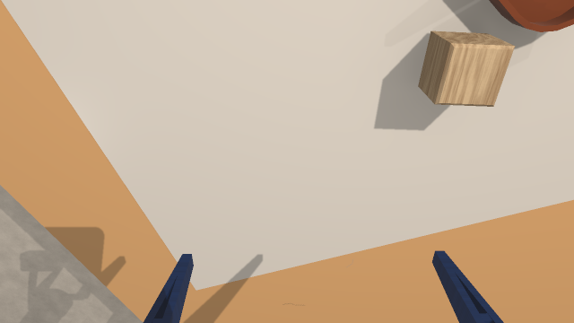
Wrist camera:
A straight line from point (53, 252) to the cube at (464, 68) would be 57.8 inches long.
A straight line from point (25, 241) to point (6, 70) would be 53.2 inches long.
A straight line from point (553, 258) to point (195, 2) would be 10.0 inches long.
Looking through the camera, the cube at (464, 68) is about 5.7 inches away.
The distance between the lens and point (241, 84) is 6.8 inches.
